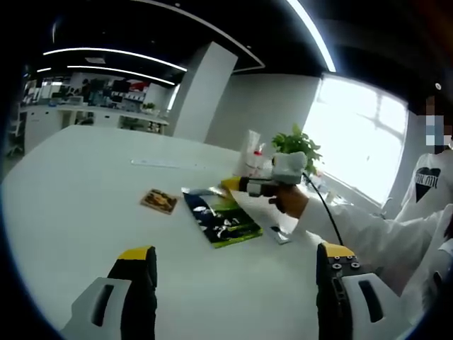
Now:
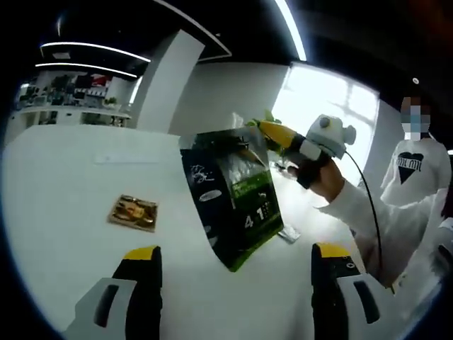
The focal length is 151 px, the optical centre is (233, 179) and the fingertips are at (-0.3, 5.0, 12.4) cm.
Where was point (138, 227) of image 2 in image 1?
[161, 210]
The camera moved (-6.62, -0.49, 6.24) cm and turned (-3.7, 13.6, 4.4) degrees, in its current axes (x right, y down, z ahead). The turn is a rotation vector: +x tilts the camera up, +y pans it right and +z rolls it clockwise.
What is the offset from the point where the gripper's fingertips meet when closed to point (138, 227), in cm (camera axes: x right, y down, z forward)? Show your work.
In image 1: (161, 210)
Lens distortion: too large to triangulate
Estimated depth ≈ 14.6 cm
Right of the camera ≈ -11.2 cm
Down from the camera ≈ 5.7 cm
Offset = (right, down, depth) − fingertips = (-11.2, 5.7, 14.6) − (-0.3, 5.0, 12.4) = (-10.9, 0.7, 2.2) cm
Between the fingers? no
